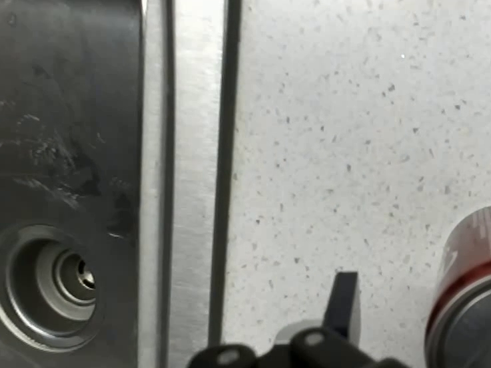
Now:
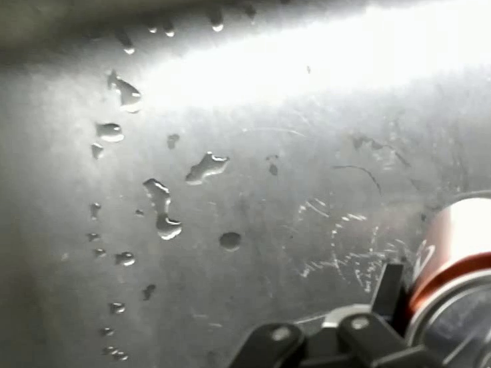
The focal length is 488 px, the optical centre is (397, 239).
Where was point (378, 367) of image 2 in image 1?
on the gripper
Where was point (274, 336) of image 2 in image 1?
on the gripper
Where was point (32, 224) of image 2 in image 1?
out of view
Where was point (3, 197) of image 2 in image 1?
out of view
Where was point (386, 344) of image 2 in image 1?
on the gripper
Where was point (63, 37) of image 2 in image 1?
out of view
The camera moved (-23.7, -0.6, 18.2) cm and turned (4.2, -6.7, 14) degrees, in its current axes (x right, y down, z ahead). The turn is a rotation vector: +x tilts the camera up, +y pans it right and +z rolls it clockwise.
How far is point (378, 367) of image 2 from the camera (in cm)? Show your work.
In image 1: it moves with the camera, so can't triangulate
Depth ≈ 9.7 cm
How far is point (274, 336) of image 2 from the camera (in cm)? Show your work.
In image 1: it moves with the camera, so can't triangulate
Depth ≈ 11.3 cm
